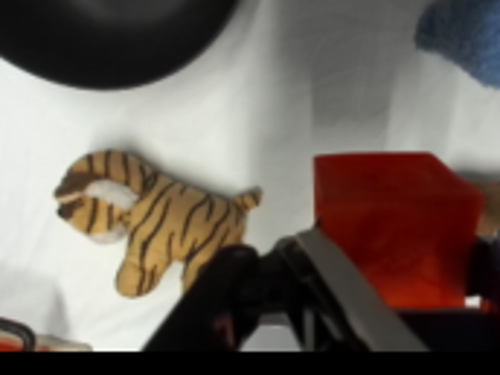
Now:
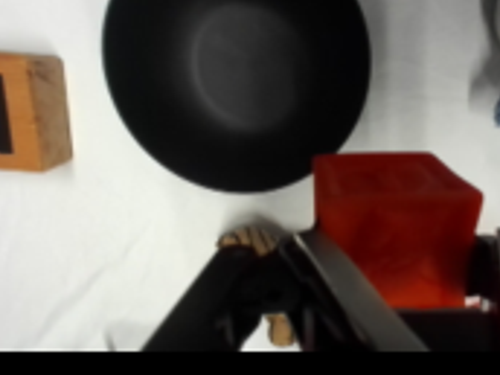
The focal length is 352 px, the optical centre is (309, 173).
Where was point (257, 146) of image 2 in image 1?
[128, 46]
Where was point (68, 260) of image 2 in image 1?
out of view
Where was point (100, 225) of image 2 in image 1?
out of view
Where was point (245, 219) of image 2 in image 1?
[118, 144]
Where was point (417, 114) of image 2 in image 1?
[334, 37]
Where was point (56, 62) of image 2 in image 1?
out of view
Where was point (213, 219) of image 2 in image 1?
[78, 139]
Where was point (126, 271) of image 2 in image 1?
out of view
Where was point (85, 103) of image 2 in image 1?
out of view
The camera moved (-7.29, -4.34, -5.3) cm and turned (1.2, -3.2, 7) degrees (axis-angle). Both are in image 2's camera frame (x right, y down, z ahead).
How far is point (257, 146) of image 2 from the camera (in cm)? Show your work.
Match in image 1: (128, 46)
Lens distortion: small
Without the rotation = (128, 46) rotated by (-1.2, 3.2, -7) degrees = (140, 79)
Shift in x = 140 − 257 = -117 px
Pixels from centre = 140 − 309 = -169 px
Depth = (focal length × move right − pixels from centre × move ahead) / shift = (352 × (-7.29) − (-169) × (-5.3)) / (-117) = (-2566.08 − 895.7) / (-117) = -3461.78 / (-117) = 29.6 cm
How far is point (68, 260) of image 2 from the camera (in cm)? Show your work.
Match in image 1: out of view, so can't triangulate
Depth by eye ≈ 34.2 cm
